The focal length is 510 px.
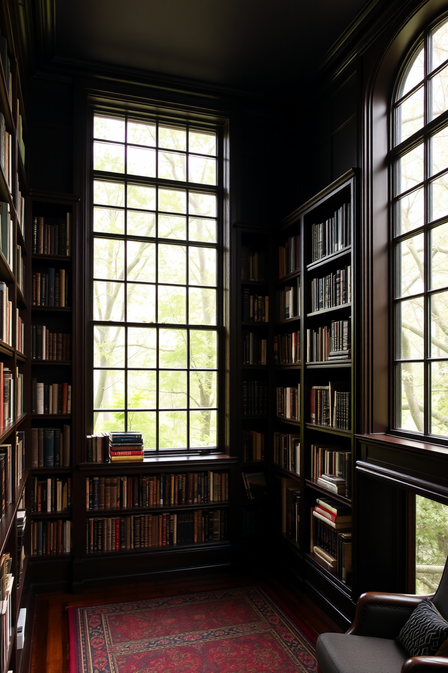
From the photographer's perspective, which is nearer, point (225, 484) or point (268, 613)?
point (268, 613)

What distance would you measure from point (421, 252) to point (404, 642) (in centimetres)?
201

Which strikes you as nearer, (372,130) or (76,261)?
(372,130)

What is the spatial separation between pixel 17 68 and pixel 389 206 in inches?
92.7

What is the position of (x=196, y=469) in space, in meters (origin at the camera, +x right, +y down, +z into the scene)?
(-0.22, 1.07, 4.11)

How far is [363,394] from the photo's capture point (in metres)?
3.12

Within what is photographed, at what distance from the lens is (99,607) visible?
354 centimetres

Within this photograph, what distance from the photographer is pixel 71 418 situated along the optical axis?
387 centimetres

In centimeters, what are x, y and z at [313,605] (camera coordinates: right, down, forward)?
(62, 187, 354)

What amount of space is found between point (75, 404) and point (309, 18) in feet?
10.4

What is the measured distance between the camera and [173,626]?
3.27 m

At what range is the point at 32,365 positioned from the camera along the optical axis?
3857 mm

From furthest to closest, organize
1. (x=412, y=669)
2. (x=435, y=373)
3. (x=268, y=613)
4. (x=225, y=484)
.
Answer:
1. (x=225, y=484)
2. (x=268, y=613)
3. (x=435, y=373)
4. (x=412, y=669)

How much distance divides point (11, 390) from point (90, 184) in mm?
2201

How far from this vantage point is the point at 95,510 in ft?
12.7

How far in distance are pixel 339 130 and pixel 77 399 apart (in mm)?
2820

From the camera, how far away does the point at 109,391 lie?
4117mm

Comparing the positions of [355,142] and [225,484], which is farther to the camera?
[225,484]

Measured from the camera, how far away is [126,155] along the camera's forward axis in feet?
14.0

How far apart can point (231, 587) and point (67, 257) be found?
2.81 meters

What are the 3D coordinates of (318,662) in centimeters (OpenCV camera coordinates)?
(42, 144, 226)

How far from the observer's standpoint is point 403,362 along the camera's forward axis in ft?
10.1

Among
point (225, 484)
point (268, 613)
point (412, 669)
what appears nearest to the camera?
point (412, 669)
